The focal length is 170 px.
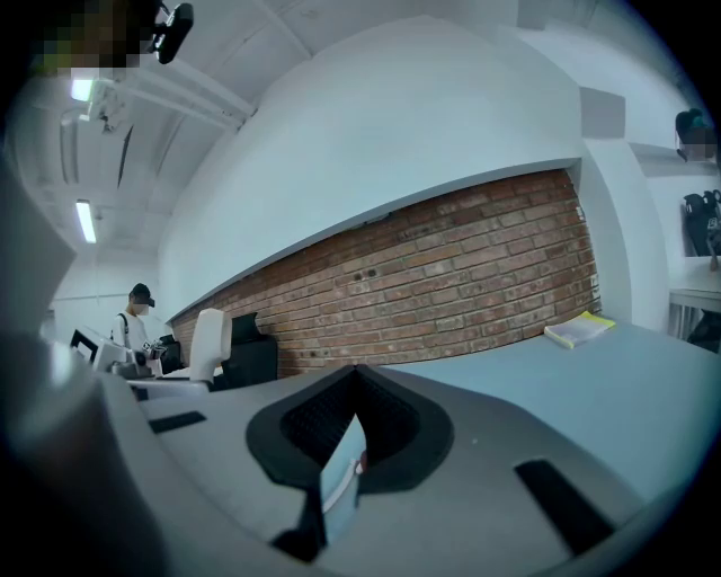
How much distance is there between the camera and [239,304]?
119.5 cm

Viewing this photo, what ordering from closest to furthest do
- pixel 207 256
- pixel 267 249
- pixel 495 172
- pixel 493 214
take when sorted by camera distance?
pixel 495 172, pixel 493 214, pixel 267 249, pixel 207 256

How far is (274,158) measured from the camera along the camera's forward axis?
0.819 m

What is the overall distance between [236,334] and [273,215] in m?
0.753

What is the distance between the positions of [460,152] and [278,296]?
3.818 ft

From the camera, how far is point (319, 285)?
0.883 m

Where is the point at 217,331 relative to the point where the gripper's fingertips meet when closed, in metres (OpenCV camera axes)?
(-0.140, -0.004, 0.037)

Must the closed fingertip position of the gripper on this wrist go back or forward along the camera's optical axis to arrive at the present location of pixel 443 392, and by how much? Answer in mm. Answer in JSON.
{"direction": "back", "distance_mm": 43}

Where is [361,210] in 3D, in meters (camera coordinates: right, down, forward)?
(0.005, -0.293, 0.633)

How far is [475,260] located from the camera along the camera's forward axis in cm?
60.4

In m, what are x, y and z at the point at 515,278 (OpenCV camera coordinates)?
(0.624, -0.025, 0.544)

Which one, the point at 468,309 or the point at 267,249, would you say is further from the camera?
the point at 267,249

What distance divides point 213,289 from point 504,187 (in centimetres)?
195.1

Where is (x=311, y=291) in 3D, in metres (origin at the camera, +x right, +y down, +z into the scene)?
(-0.263, 0.033, 0.905)

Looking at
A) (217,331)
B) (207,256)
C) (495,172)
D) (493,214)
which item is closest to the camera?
(217,331)

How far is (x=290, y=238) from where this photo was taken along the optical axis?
0.776m

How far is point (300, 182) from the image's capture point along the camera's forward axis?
74.4 cm

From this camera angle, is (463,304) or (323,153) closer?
(463,304)

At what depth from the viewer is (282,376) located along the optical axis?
3.416ft

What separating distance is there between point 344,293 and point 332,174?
21.98 inches

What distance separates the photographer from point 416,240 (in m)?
0.690

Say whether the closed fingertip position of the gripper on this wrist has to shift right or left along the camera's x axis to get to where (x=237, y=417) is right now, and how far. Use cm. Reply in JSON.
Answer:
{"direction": "left", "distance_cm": 3.3}

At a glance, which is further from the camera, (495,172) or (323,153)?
(323,153)

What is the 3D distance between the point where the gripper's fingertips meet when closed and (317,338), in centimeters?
86.8

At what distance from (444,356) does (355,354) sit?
422 mm

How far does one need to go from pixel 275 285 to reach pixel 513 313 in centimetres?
125.0

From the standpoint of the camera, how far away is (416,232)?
68.9 cm
